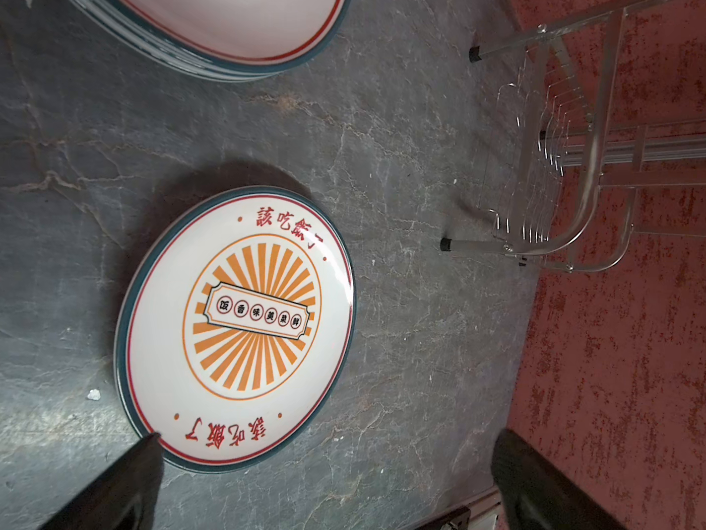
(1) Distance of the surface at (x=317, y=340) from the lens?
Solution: 28.4 centimeters from the camera.
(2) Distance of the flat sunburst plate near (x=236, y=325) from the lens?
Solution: 22.6 centimeters from the camera.
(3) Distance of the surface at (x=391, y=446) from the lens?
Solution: 41.5 centimeters from the camera.
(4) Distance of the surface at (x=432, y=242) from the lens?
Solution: 42.5 centimeters from the camera.
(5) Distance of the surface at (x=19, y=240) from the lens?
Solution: 14.6 centimeters from the camera.
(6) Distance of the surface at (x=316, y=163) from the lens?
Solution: 27.4 centimeters from the camera.
